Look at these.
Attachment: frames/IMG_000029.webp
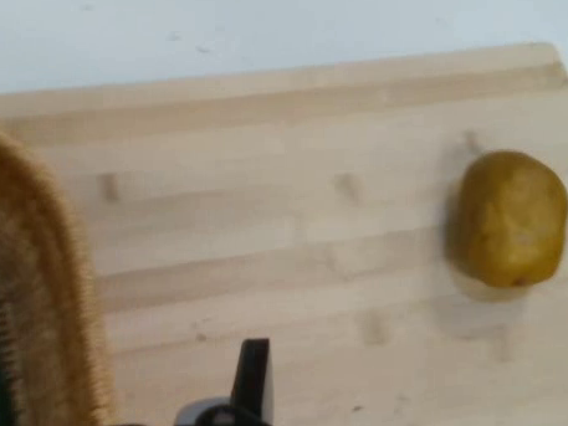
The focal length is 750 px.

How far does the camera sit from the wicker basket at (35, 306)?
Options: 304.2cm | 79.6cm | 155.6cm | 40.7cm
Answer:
40.7cm
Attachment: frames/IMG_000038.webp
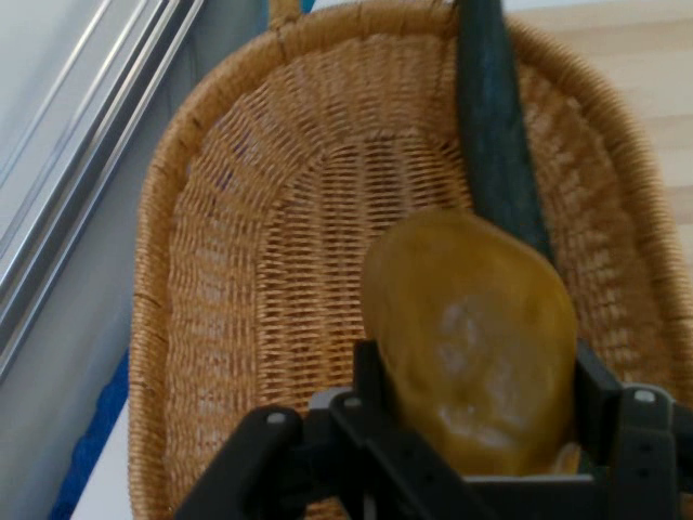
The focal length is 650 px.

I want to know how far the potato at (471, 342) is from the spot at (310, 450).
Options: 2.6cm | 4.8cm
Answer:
4.8cm
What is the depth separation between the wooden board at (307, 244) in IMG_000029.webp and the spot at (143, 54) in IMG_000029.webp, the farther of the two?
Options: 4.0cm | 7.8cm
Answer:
7.8cm
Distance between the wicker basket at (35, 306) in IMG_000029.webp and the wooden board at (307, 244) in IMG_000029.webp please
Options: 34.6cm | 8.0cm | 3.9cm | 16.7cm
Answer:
16.7cm
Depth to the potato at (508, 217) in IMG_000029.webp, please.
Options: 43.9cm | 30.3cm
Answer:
43.9cm
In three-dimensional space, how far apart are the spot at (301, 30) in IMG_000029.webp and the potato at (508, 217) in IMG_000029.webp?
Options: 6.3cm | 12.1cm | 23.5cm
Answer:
23.5cm
